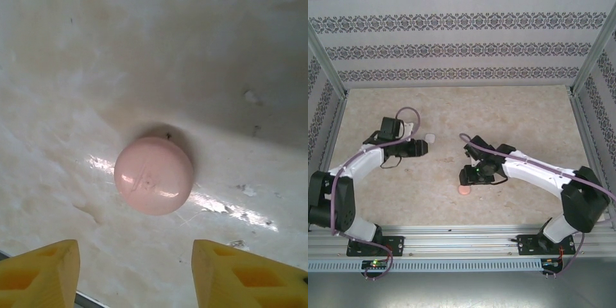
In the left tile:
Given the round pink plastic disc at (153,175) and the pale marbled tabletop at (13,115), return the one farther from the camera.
the pale marbled tabletop
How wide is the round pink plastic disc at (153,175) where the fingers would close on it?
4.7 centimetres
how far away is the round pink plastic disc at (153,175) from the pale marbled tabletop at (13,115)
12.6 centimetres
